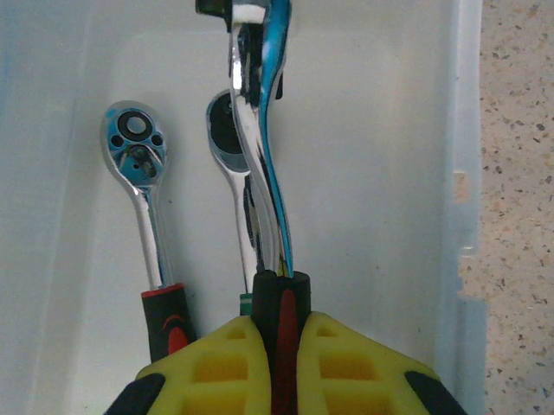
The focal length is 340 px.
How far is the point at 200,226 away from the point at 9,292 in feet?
0.350

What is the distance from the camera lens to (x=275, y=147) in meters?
0.156

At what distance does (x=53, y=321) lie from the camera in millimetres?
165

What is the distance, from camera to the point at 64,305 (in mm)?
165

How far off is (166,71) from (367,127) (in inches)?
4.05

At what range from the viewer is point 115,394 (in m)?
0.155

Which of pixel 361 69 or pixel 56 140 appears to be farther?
pixel 56 140

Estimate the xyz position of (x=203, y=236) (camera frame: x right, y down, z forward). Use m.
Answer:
(-0.034, 0.012, 0.157)

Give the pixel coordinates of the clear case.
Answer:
(459, 190)

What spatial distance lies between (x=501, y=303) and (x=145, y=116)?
0.168m

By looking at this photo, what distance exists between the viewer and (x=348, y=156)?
0.150m

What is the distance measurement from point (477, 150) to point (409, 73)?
45 millimetres

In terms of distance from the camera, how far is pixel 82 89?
17.6 centimetres

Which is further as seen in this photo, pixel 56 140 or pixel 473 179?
pixel 56 140

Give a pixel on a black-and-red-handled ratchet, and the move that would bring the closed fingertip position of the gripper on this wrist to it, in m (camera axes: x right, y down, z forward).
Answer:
[260,130], offset (-0.006, -0.055, -0.009)

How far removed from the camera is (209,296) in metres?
0.153

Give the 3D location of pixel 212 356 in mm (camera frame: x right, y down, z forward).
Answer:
(-14, 30, 70)

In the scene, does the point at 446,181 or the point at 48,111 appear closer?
the point at 446,181

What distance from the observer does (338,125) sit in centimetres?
15.2
